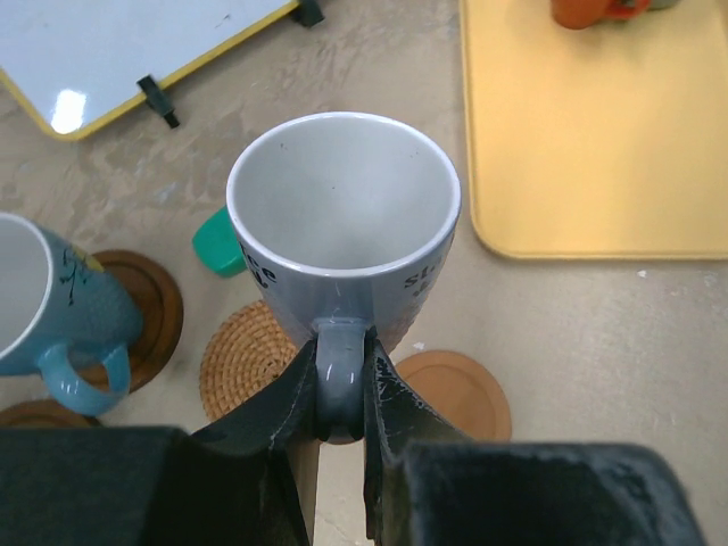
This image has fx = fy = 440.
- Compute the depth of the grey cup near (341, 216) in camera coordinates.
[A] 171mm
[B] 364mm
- A
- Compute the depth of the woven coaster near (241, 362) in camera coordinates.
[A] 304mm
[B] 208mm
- A
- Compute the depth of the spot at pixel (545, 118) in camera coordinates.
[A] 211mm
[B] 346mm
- B
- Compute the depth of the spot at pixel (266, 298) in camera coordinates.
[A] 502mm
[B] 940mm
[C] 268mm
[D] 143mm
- D
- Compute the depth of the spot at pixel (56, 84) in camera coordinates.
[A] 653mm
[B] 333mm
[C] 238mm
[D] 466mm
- B
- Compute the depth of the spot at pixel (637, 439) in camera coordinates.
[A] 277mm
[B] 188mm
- A
